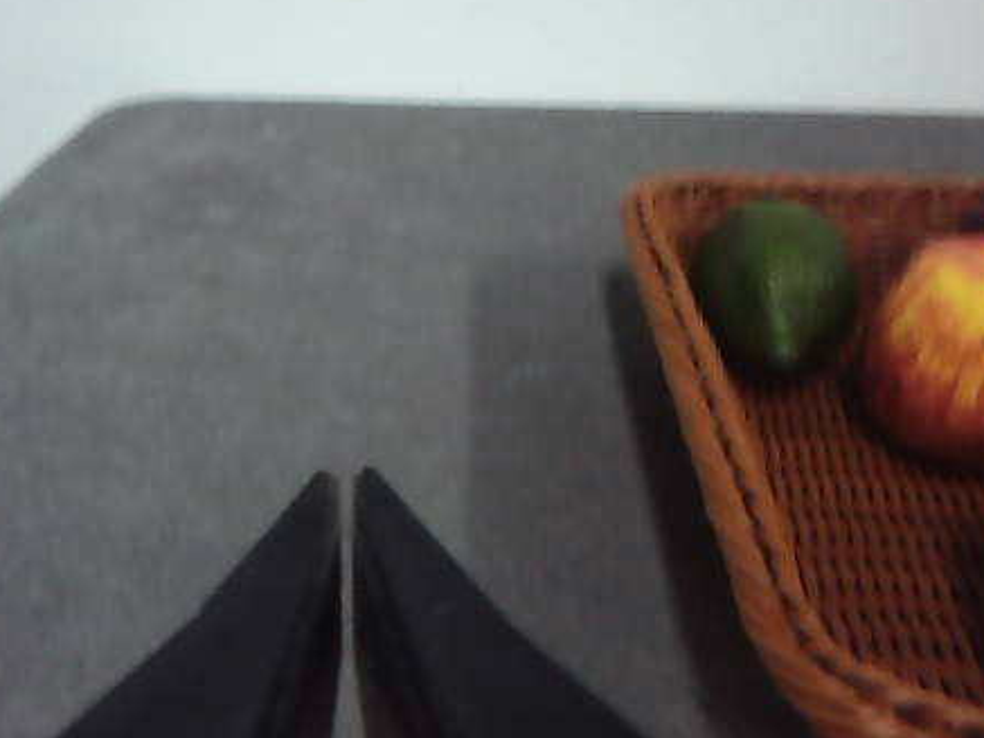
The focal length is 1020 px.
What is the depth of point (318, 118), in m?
0.708
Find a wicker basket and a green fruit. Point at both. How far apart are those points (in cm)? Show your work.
Wicker basket: at (784, 547), depth ~ 23.4 cm
Green fruit: at (775, 284), depth ~ 36.7 cm
Gap in the image plane ~ 7.8 cm
Depth gap = 36.7 - 23.4 = 13.3 cm
Distance = sqrt(gap in the image plane**2 + depth gap**2) = sqrt(7.8**2 + 13.3**2) = 15.4 cm
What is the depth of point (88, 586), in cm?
30.8
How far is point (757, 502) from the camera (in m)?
0.248
